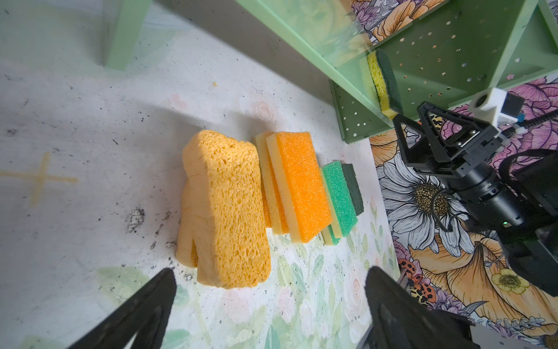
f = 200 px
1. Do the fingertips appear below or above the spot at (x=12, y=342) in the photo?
above
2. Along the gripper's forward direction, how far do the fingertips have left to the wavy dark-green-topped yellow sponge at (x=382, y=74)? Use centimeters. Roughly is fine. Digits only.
31
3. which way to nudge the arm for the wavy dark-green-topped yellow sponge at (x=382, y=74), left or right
right
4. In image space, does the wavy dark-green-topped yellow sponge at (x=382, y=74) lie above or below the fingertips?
above
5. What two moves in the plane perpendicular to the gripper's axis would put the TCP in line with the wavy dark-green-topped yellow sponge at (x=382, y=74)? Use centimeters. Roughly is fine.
right 20, up 7
